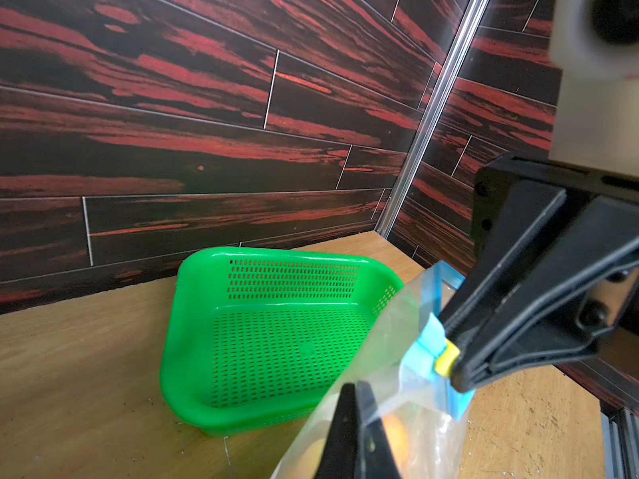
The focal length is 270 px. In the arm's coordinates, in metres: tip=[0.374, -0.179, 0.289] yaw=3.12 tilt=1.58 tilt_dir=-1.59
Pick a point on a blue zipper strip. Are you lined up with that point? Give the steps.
Blue zipper strip: at (430, 335)
Where the gripper would land, going straight down: below the image
Gap right in the image ~ 0.021 m
Gap up in the image ~ 0.008 m
Image right, in the arm's axes = (cos(yaw), sin(yaw)) = (cos(3.12), sin(3.12)) = (-1.000, 0.022)
Image up, in the arm's axes = (-sin(yaw), cos(yaw)) = (-0.022, -1.000)
Move = gap right * image right + gap up * image up = 0.021 * (-1.000, 0.022) + 0.008 * (-0.022, -1.000) = (-0.021, -0.008) m
Goal = tip + move = (0.374, -0.179) + (-0.021, -0.008) = (0.353, -0.187) m
Distance to move = sqrt((-0.021)**2 + (-0.008)**2) = 0.022 m
Lined up (within 0.02 m)? 0.022 >= 0.02, so no
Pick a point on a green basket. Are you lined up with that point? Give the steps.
Green basket: at (173, 373)
Where the gripper would land, going straight down: below the image
Gap right in the image ~ -0.121 m
Gap up in the image ~ 0.113 m
Image right, in the arm's axes = (cos(yaw), sin(yaw)) = (cos(3.12), sin(3.12)) = (-1.000, 0.022)
Image up, in the arm's axes = (-sin(yaw), cos(yaw)) = (-0.022, -1.000)
Move = gap right * image right + gap up * image up = -0.121 * (-1.000, 0.022) + 0.113 * (-0.022, -1.000) = (0.119, -0.116) m
Goal = tip + move = (0.374, -0.179) + (0.119, -0.116) = (0.493, -0.295) m
Distance to move = sqrt(0.119**2 + (-0.116)**2) = 0.166 m
Lined up (within 0.02 m)? 0.166 >= 0.02, so no
